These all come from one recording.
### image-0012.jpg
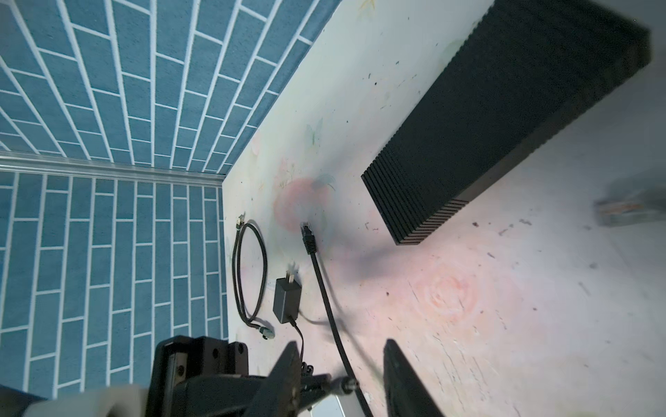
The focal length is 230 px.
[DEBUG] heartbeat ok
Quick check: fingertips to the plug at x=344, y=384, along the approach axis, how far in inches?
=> 0.6
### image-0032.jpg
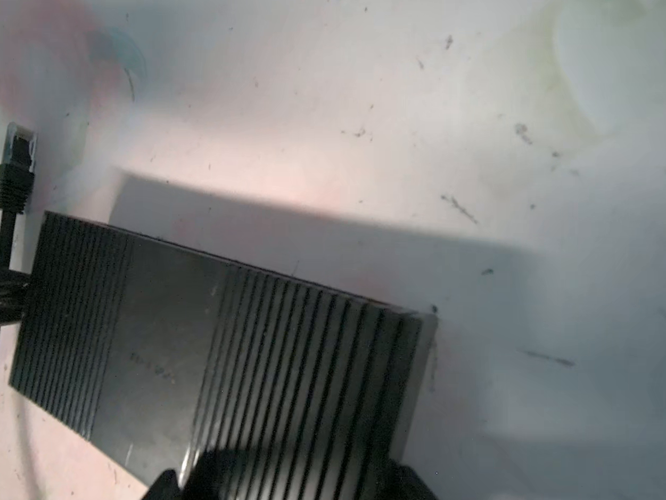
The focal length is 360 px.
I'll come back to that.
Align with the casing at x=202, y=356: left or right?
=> left
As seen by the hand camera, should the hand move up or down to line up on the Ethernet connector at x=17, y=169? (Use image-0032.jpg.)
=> up
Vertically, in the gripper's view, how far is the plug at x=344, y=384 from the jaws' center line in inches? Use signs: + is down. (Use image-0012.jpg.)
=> 1.8
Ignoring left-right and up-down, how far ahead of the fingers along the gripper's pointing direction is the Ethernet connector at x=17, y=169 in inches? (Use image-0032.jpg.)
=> 5.0
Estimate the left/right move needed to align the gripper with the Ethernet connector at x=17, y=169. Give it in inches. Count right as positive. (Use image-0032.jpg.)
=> -5.2
